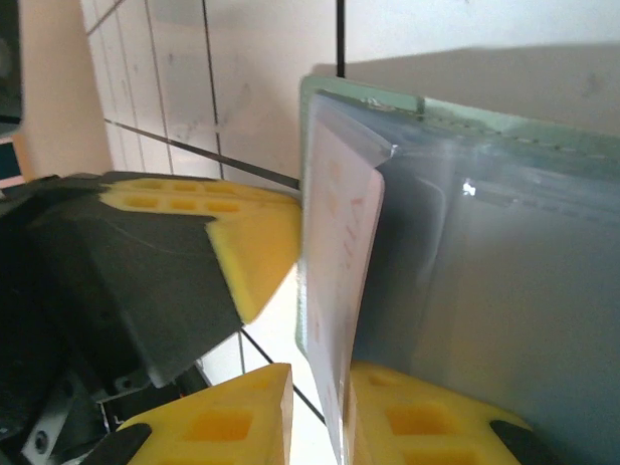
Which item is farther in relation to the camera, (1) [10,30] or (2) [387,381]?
(1) [10,30]

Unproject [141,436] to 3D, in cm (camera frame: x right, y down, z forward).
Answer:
(-2.6, 3.1, 6.0)

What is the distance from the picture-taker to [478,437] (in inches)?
2.29

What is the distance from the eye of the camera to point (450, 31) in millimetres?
80

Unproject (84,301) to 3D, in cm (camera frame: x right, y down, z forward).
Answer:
(-6.3, 1.9, 11.0)

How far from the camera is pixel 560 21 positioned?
64 mm

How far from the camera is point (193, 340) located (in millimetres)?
118

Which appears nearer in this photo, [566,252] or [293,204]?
[566,252]

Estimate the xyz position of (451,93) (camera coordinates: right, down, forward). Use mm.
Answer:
(30, -29, 83)

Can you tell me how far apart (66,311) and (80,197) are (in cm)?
3.5

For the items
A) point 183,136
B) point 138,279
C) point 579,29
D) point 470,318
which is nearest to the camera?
point 579,29

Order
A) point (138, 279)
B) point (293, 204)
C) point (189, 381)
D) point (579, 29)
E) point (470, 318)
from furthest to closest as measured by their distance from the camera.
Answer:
point (189, 381) → point (293, 204) → point (138, 279) → point (470, 318) → point (579, 29)

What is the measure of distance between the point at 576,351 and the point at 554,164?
3.2 centimetres

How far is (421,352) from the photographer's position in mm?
99

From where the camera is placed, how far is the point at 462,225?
8.4cm

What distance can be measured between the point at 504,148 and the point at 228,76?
13.1 centimetres

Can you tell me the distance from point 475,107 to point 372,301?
57 millimetres

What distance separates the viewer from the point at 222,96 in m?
0.18

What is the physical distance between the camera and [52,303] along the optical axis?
10.8 cm

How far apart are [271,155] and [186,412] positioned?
0.351 ft

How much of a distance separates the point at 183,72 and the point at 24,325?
16.6cm

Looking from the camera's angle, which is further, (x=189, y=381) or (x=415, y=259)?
(x=189, y=381)

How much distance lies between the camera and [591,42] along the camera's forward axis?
6.1 cm
